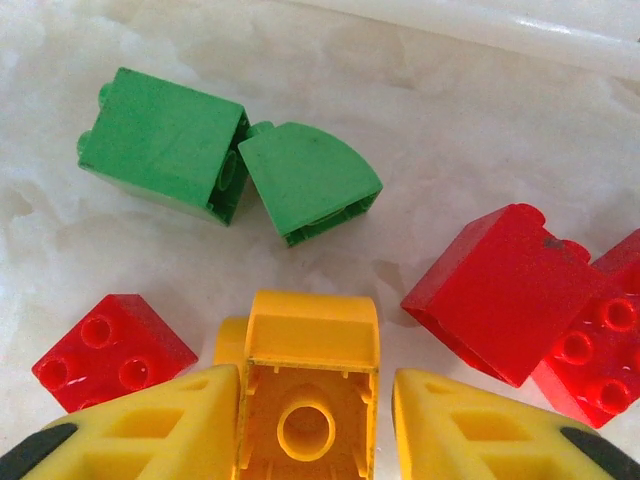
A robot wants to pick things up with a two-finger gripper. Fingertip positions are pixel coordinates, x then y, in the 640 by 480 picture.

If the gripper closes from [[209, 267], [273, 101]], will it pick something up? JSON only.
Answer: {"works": true}

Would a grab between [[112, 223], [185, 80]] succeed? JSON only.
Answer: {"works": true}

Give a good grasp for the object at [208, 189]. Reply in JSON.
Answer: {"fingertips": [[212, 258], [268, 108]]}

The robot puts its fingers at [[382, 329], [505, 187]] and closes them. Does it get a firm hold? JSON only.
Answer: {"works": true}

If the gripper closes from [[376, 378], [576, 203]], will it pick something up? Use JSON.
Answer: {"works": true}

